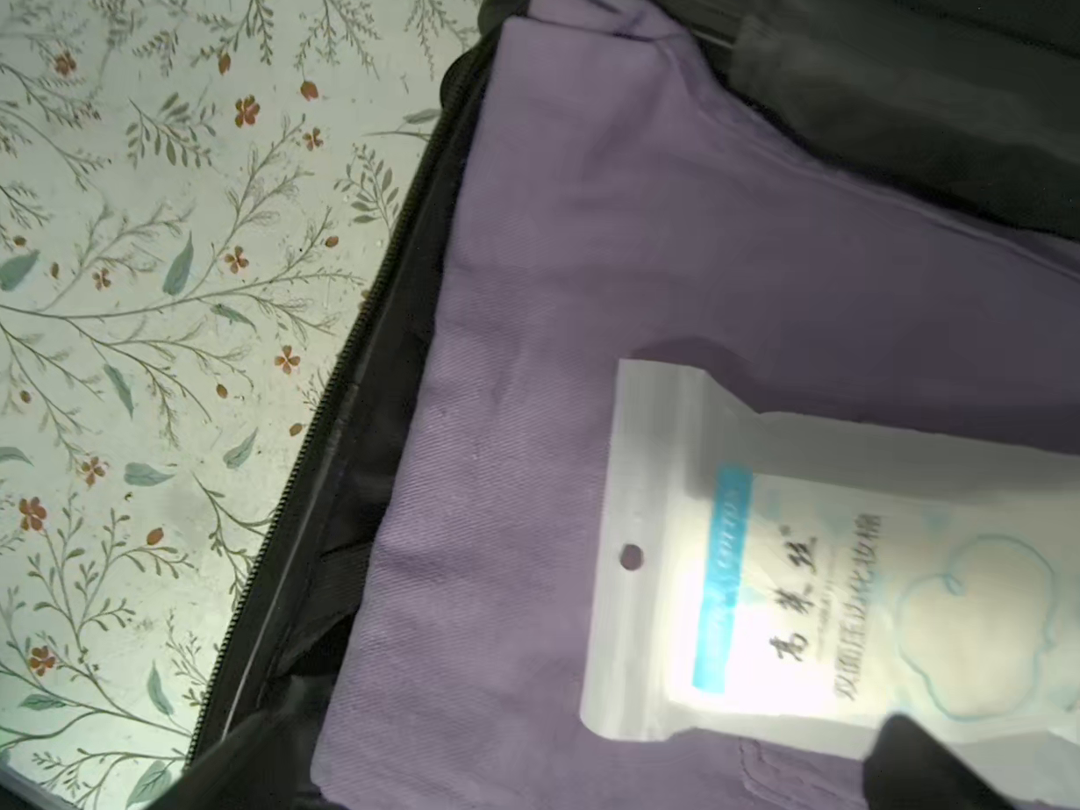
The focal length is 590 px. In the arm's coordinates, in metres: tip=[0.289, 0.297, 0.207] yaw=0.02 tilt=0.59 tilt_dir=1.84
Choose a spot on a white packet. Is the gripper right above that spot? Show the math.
White packet: pixel (909, 593)
Spot straight below the gripper: (624, 617)
Error right in the picture ≈ 0.078 m
Error up in the picture ≈ 0.011 m
Picture right, in the arm's axes = (cos(yaw), sin(yaw)) = (cos(0.02), sin(0.02)) = (1.000, 0.020)
Picture up, in the arm's axes = (-sin(yaw), cos(yaw)) = (-0.020, 1.000)
Move = error right × picture right + error up × picture up = 0.078 × (1.000, 0.020) + 0.011 × (-0.020, 1.000) = (0.078, 0.013) m
Goal = tip + move = (0.289, 0.297) + (0.078, 0.013) = (0.367, 0.310) m
Length of the move = √(0.078² + 0.013²) = 0.079 m
Lined up (within 0.02 m)? 0.079 ≥ 0.02, so no
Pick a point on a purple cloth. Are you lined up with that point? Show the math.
Purple cloth: pixel (637, 264)
Spot straight below the gripper: (624, 617)
Error right in the picture ≈ 0.005 m
Error up in the picture ≈ 0.107 m
Picture right, in the arm's axes = (cos(yaw), sin(yaw)) = (cos(0.02), sin(0.02)) = (1.000, 0.020)
Picture up, in the arm's axes = (-sin(yaw), cos(yaw)) = (-0.020, 1.000)
Move = error right × picture right + error up × picture up = 0.005 × (1.000, 0.020) + 0.107 × (-0.020, 1.000) = (0.003, 0.107) m
Goal = tip + move = (0.289, 0.297) + (0.003, 0.107) = (0.292, 0.404) m
Length of the move = √(0.003² + 0.107²) = 0.107 m
Lined up (within 0.02 m)? 0.107 ≥ 0.02, so no
